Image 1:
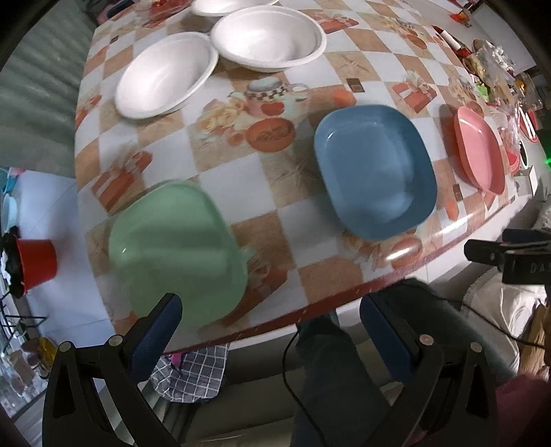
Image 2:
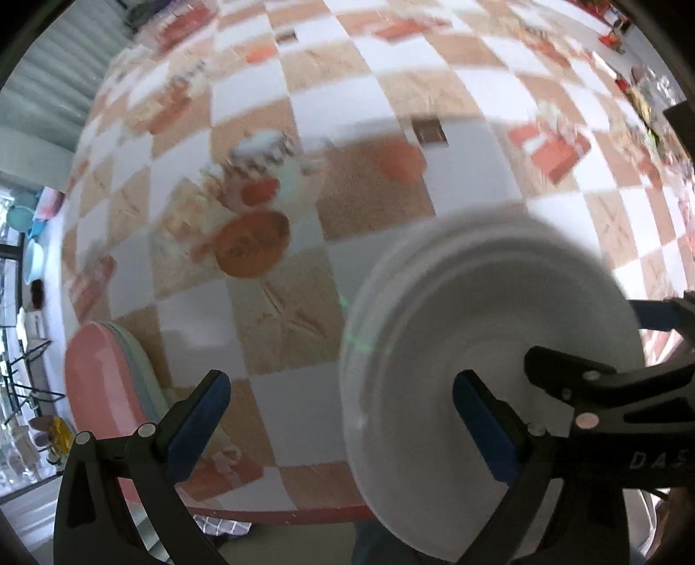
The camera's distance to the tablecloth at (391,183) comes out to 14 cm.
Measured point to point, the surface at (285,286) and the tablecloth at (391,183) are 8 cm apart.
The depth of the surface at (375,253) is 14 cm.
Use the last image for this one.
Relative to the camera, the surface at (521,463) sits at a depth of 5 cm.
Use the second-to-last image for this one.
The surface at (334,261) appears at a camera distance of 20 cm.
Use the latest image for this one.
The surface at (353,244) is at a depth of 14 cm.
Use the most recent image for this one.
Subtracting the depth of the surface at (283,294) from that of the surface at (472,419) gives -6 cm.
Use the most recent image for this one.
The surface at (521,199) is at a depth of 13 cm.
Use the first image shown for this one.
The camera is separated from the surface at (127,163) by 19 cm.
